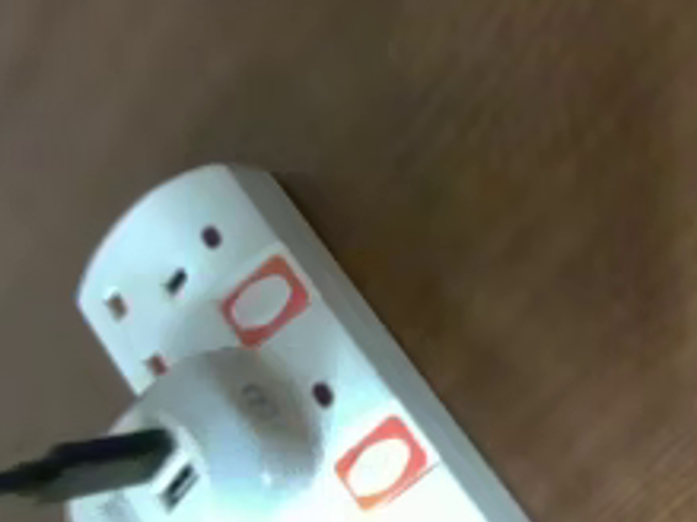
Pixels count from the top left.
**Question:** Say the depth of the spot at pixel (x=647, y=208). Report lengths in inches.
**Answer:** 9.5 inches

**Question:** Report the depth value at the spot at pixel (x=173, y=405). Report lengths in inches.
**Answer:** 10.1 inches

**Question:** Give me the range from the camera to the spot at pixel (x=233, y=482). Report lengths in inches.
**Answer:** 9.8 inches

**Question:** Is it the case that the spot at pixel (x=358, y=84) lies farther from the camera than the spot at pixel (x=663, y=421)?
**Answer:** yep

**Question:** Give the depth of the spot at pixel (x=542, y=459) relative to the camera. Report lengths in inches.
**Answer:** 10.2 inches

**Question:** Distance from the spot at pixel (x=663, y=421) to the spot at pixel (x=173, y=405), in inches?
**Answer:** 4.6 inches

